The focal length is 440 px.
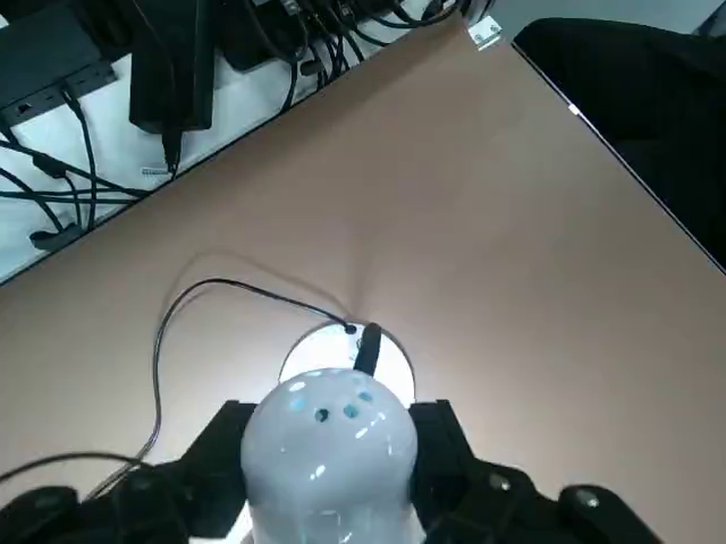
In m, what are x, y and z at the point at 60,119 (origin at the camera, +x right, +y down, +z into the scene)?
(-0.346, -0.178, 0.492)

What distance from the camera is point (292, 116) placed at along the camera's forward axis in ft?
1.746

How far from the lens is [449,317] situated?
497 millimetres

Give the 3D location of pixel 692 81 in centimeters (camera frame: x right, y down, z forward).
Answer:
(65.4, -39.3, 87.3)

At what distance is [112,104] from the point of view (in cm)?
50.7

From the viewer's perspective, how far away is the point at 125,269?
18.10 inches

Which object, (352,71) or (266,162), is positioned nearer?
(266,162)

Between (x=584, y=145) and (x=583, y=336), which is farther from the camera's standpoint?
(x=584, y=145)

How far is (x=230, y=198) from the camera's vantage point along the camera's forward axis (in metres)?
0.495

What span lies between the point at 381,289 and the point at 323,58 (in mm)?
305

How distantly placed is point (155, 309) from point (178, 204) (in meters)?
0.119

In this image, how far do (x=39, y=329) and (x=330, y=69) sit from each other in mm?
439

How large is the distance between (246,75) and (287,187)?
16.2cm

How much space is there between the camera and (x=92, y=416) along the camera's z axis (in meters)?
0.421

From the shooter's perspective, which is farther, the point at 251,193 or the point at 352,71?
the point at 352,71

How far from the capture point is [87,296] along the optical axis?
448mm

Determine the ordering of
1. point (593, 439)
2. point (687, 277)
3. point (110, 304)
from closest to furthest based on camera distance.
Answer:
1. point (110, 304)
2. point (593, 439)
3. point (687, 277)

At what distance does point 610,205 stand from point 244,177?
0.462 metres

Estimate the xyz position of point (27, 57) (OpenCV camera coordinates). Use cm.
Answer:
(-36.6, -23.7, 47.1)

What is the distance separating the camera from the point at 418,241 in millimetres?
514

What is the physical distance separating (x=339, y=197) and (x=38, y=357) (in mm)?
350

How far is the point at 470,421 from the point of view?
47.2 centimetres

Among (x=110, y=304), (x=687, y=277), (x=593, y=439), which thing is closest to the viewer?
(x=110, y=304)
